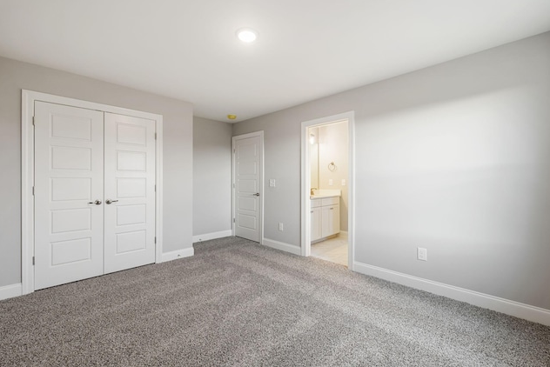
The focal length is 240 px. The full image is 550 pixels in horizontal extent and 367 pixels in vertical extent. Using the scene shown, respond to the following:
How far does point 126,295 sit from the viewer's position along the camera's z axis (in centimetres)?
261

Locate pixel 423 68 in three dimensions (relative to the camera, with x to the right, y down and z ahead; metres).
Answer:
(1.65, -1.28, 2.74)

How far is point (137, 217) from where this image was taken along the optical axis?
3.46 m

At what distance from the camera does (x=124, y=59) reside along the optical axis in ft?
8.47

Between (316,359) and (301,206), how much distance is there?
8.20 feet

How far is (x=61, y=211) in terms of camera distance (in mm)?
2856

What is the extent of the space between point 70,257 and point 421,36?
4.39m

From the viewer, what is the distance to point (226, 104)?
4.10 meters

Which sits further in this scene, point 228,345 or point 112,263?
point 112,263

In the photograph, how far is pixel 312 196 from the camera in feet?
14.6

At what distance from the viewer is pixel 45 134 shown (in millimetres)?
2754

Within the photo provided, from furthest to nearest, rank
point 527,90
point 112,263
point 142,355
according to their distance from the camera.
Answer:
point 112,263 → point 527,90 → point 142,355

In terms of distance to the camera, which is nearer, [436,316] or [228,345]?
[228,345]

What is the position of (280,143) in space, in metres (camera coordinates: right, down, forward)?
(0.10, -0.72, 4.36)

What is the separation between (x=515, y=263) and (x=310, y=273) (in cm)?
204

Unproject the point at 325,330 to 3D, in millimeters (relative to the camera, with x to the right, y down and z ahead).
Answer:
(417, 1200, 2003)

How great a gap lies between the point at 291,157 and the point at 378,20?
2.45m

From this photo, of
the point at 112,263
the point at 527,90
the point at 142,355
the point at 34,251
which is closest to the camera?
the point at 142,355

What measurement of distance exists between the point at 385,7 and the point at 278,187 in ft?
9.98

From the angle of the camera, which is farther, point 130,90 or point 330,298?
point 130,90

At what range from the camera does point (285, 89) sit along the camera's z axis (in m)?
3.39

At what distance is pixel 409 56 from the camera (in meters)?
2.50

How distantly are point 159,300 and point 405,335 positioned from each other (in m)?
2.28
